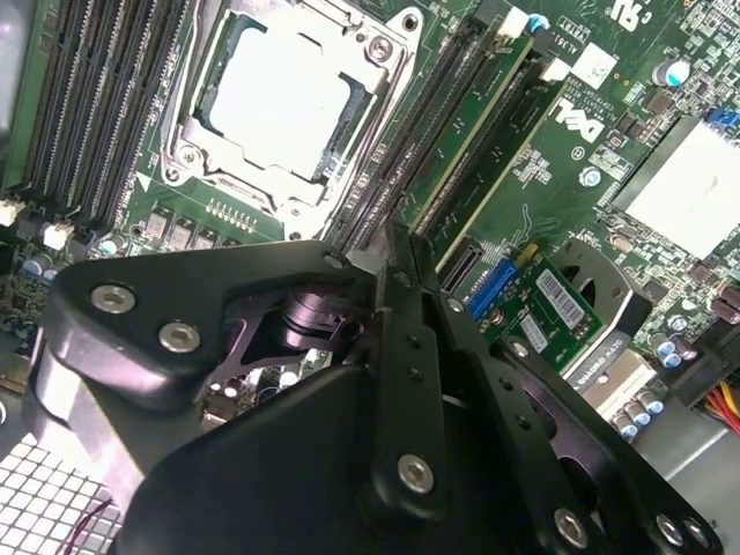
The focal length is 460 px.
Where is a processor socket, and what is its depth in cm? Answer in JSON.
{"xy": [294, 93], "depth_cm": 16.6}
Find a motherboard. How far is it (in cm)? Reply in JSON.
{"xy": [550, 139], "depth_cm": 17.9}
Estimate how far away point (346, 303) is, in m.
0.12
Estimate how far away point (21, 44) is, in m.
0.17
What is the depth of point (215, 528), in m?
0.05
